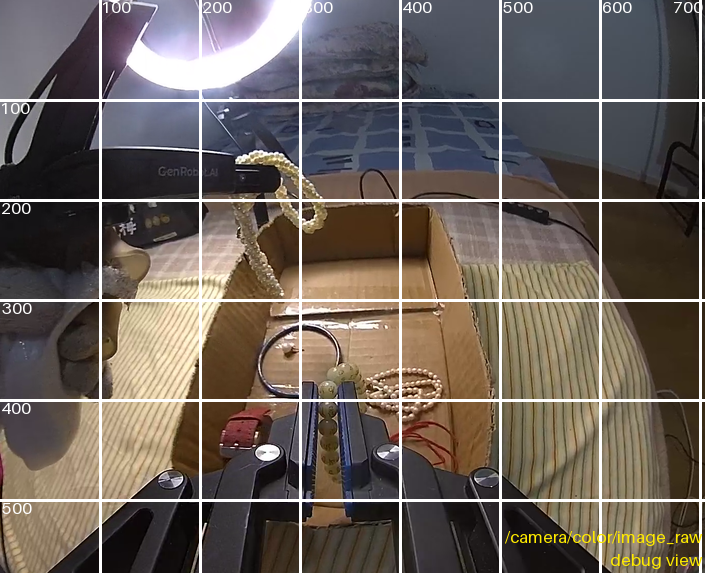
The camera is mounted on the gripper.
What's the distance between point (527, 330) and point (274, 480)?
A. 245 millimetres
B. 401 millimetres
A
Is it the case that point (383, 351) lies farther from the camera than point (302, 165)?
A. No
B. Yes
A
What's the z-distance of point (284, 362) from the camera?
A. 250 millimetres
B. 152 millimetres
A
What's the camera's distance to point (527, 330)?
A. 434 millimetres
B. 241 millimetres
B
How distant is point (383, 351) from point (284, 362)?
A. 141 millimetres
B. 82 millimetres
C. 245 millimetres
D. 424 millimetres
B
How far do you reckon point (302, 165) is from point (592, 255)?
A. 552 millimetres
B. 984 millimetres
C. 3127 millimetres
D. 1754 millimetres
A
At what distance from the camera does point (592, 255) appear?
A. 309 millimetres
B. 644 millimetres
A
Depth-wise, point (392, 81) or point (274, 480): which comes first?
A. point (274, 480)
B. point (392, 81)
A
